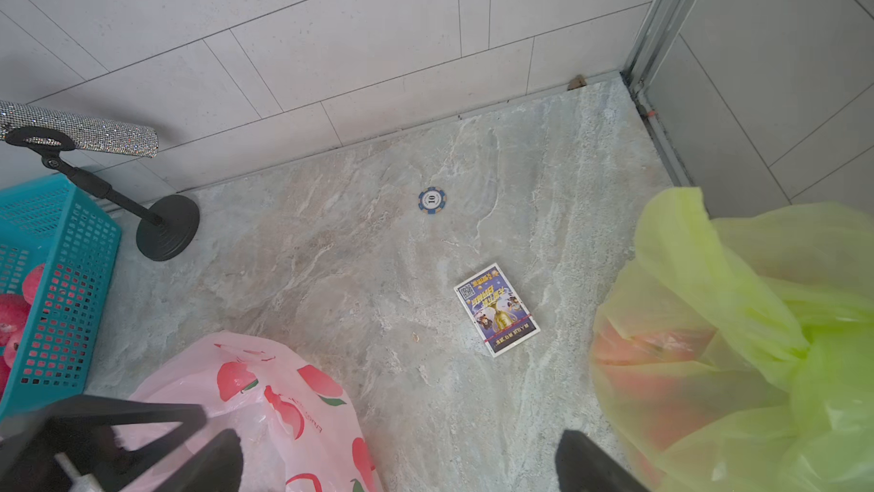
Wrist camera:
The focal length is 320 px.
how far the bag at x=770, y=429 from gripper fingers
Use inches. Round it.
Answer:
8 in
